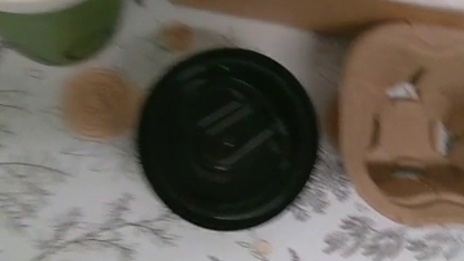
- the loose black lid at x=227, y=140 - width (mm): 88
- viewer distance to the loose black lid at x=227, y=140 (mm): 263
